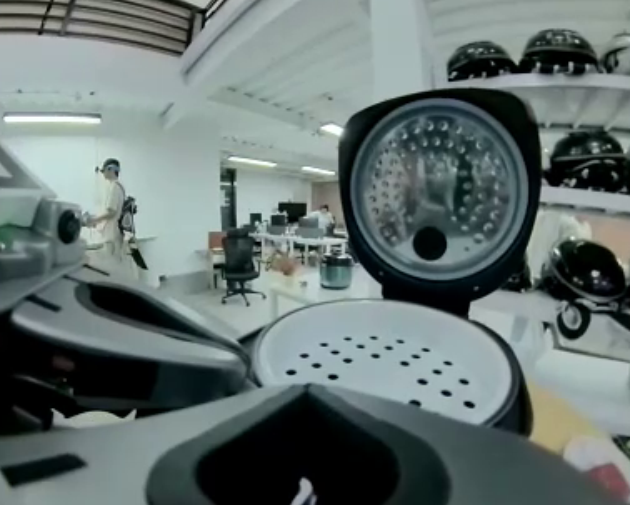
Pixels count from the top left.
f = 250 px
Question: Let me know whether the surface at (237, 255) is farther from the camera than 200 centimeters.
(A) Yes
(B) No
Answer: (A)

Question: Let me know whether the surface at (209, 224) is farther from the camera than 200 centimeters.
(A) No
(B) Yes
Answer: (B)

Question: Let me know whether the surface at (155, 90) is farther from the camera than 100 centimeters.
(A) No
(B) Yes
Answer: (B)

Question: Let me know whether the surface at (139, 60) is farther from the camera than 400 centimeters.
(A) No
(B) Yes
Answer: (A)

Question: Let me know whether the surface at (474, 182) is farther from the camera than 10 centimeters.
(A) No
(B) Yes
Answer: (B)

Question: Let me know whether the surface at (155, 72) is farther from the camera than 400 centimeters.
(A) No
(B) Yes
Answer: (A)

